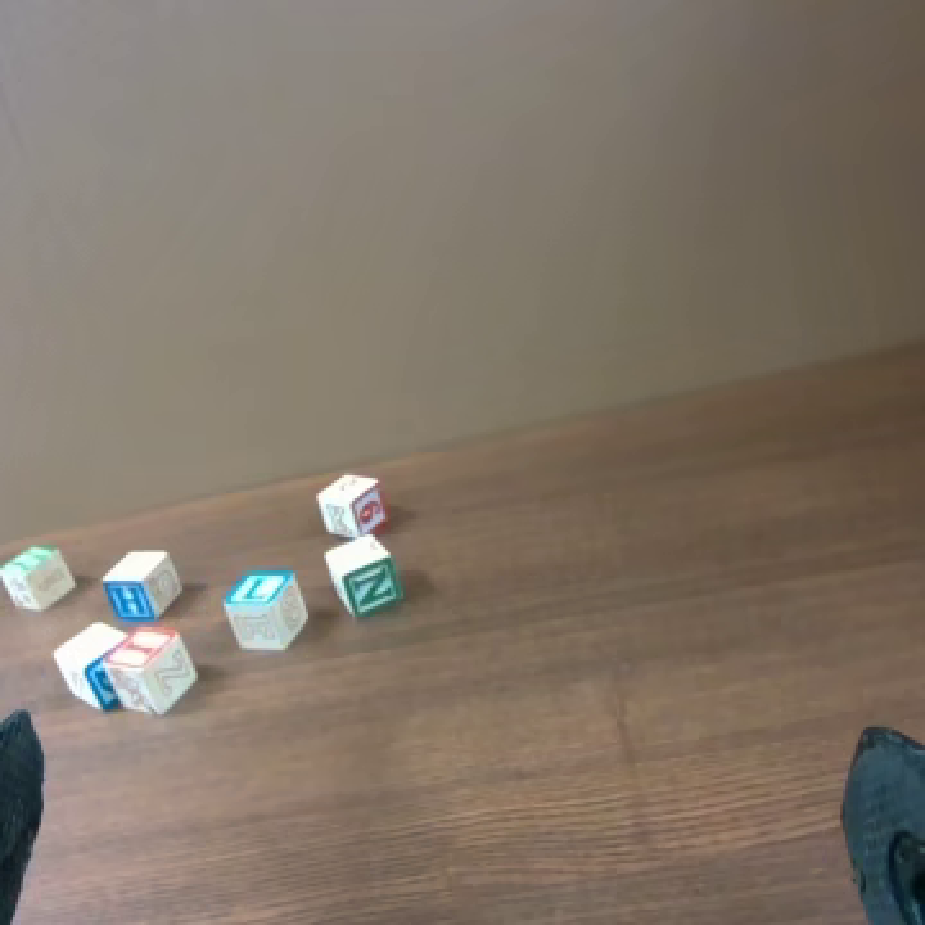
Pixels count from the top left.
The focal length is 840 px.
To bring the pale wooden cube located at (147, 664) to the horizontal middle of the image, push it to the right.
With the camera unmoved, the horizontal direction the airplane cube located at (265, 612) must move in to be centred is right.
